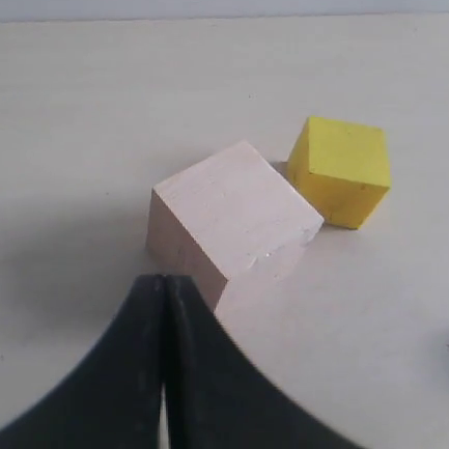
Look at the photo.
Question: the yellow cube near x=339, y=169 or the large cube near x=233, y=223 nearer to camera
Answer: the large cube

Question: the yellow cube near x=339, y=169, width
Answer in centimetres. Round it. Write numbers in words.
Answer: nine centimetres

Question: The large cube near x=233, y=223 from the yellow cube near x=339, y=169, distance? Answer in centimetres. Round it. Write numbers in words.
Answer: eleven centimetres

